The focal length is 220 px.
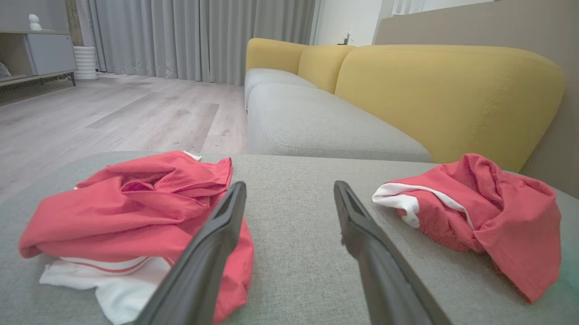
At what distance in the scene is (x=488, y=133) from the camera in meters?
0.635

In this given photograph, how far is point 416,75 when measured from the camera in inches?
33.69

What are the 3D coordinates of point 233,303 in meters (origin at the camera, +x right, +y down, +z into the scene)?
(-0.038, 0.087, 0.146)

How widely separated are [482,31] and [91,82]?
11.034 ft

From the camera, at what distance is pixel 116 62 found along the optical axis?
2.924 metres

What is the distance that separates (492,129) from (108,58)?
4.056 meters

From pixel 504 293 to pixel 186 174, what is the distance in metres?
0.324

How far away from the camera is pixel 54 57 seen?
1.789m

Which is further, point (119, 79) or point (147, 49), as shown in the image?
point (147, 49)

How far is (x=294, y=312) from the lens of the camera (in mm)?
167

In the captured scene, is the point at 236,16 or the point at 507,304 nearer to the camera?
the point at 507,304

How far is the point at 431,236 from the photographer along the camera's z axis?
0.249 meters

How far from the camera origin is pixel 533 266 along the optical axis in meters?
0.195

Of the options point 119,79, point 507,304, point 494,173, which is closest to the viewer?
point 507,304

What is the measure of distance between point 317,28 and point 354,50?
74.73 inches

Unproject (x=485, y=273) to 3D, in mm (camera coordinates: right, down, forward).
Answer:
(202, 105, 220)

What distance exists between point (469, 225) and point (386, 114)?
89.7cm

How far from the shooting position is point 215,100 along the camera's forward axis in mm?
2321

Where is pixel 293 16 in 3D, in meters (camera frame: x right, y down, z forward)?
(0.058, -2.248, 3.123)

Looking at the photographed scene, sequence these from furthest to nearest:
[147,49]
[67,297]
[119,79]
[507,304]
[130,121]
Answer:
[147,49] > [119,79] > [130,121] > [507,304] > [67,297]

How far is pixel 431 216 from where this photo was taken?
23.1 cm

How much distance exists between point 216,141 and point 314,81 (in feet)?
3.668

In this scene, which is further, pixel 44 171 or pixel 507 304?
pixel 44 171
